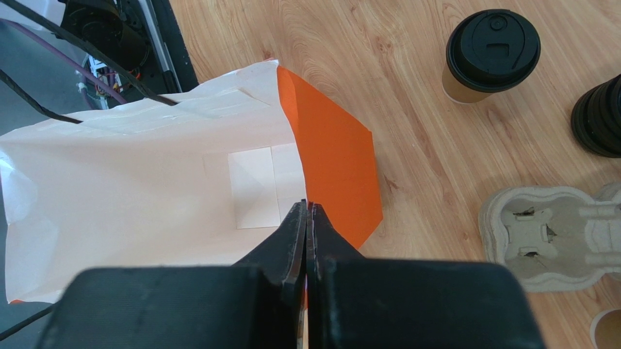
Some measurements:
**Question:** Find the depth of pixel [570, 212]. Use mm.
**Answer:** Close to 328 mm.

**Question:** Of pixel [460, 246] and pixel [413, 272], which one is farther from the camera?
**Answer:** Farther: pixel [460, 246]

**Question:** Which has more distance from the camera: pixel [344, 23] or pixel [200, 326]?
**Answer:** Farther: pixel [344, 23]

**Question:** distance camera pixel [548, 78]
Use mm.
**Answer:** Estimated at 398 mm.

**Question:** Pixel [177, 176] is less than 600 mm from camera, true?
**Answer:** yes

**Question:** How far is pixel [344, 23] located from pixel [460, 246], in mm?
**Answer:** About 349 mm.

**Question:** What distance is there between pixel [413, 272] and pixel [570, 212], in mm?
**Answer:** My estimate is 399 mm.

